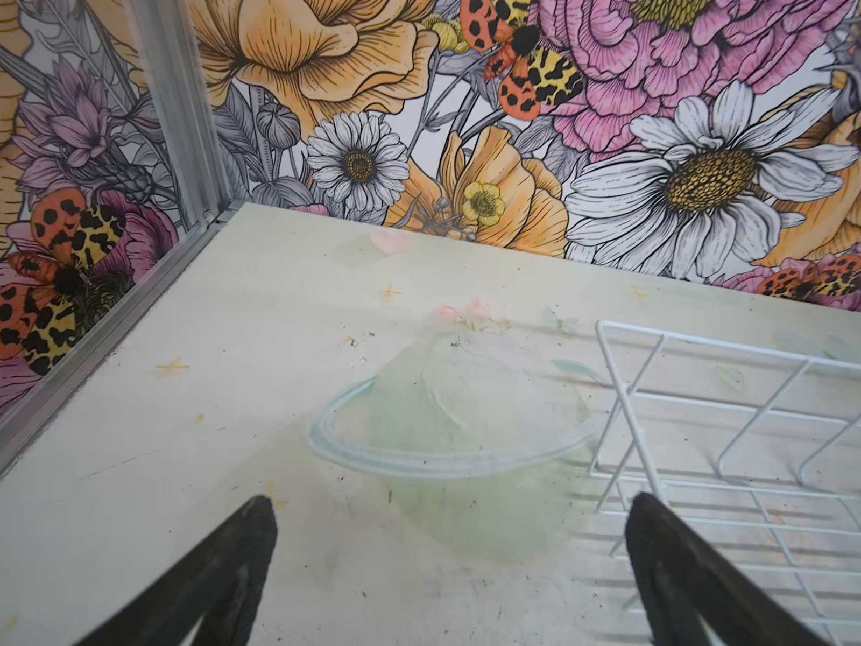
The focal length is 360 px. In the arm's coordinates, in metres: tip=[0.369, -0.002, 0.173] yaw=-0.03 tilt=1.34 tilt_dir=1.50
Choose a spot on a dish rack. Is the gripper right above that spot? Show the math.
Dish rack: at (848, 494)
Going straight down, the gripper lands: below the picture
Gap right in the picture ≈ 0.383 m
Gap up in the picture ≈ 0.105 m
Picture right, in the arm's axes = (cos(yaw), sin(yaw)) = (cos(-0.03), sin(-0.03)) = (1.000, -0.030)
Picture up, in the arm's axes = (-sin(yaw), cos(yaw)) = (0.030, 1.000)
Move = gap right × picture right + gap up × picture up = 0.383 × (1.000, -0.030) + 0.105 × (0.030, 1.000) = (0.386, 0.094) m
Target = tip + move = (0.369, -0.002) + (0.386, 0.094) = (0.755, 0.092) m
Length of the move = √(0.386² + 0.094²) = 0.397 m
Lined up (within 0.02 m)? 0.397 ≥ 0.02, so no
